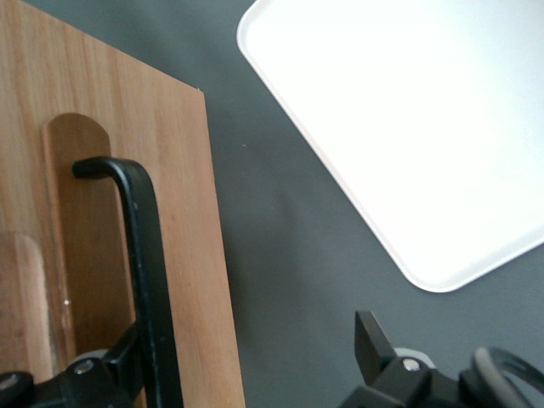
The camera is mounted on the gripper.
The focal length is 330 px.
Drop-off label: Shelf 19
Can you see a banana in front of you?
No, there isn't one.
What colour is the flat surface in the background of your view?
Dark grey.
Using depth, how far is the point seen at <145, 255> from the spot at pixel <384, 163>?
Just about 0.273 m.
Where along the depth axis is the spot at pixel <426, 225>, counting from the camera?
0.321 m from the camera.
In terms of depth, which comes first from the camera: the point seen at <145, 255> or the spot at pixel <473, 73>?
The point seen at <145, 255> is closer.
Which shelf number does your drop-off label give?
The label gives shelf 19.
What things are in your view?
I can see a wooden board with rounded recesses, a white tray-like object with rounded corners, a bent black bar and black gripper parts on a grey surface.
